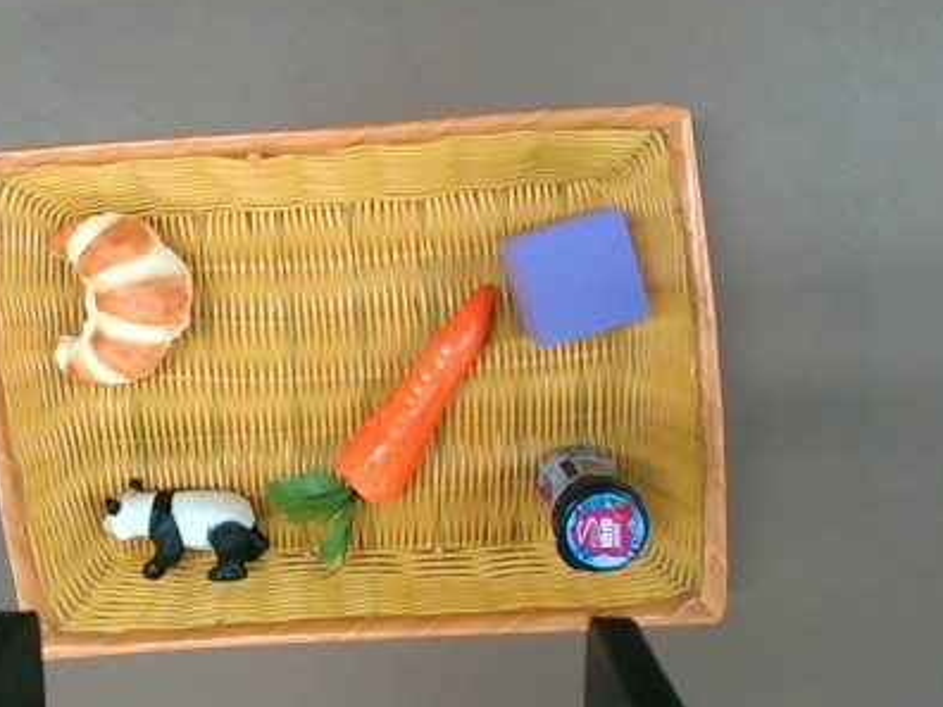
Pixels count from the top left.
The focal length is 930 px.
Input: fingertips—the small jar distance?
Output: 339 millimeters.
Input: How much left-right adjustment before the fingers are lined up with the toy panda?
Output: 98 millimeters to the left, approximately.
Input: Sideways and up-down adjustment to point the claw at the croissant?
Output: That's 127 millimeters to the left and 46 millimeters up.
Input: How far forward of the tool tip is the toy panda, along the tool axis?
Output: Roughly 365 millimeters.
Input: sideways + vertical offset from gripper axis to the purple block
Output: Go 117 millimeters to the right and 58 millimeters up.
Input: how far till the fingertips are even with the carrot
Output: Still 361 millimeters.
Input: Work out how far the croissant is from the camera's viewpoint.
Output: It's about 506 millimeters away.
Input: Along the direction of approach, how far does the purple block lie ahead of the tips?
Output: 330 millimeters forward.
